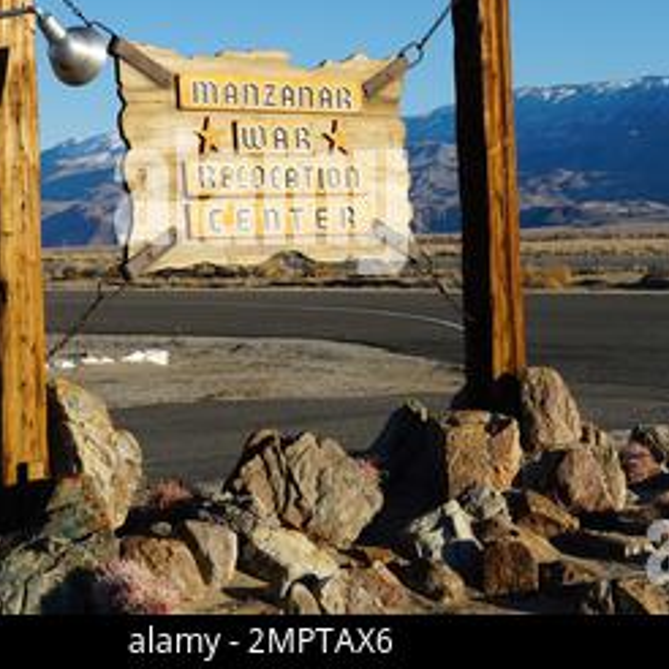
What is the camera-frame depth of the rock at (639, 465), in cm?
1014.1
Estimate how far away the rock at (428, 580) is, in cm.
737.7
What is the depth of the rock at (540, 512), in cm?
837.5
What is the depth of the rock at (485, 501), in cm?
825.0
